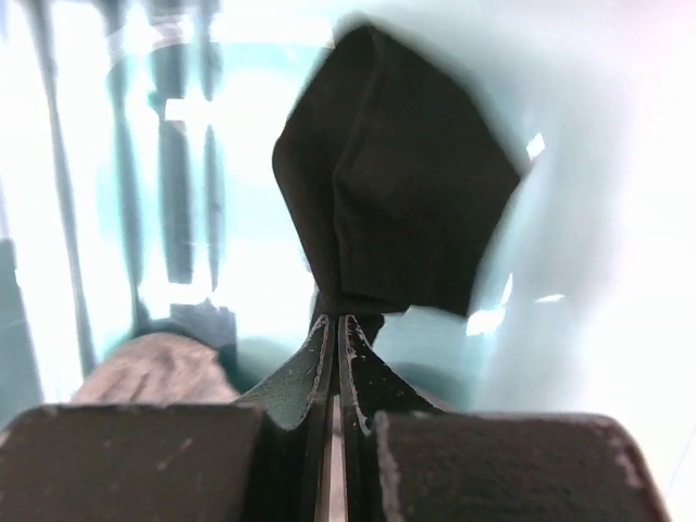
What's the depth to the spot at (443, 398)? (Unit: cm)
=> 21.1
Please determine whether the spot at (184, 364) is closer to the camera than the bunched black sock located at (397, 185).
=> no
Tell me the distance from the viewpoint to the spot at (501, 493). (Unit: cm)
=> 3.0
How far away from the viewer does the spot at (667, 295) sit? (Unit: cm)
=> 19.1
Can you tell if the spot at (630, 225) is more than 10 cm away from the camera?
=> yes
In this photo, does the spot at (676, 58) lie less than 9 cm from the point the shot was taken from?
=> no
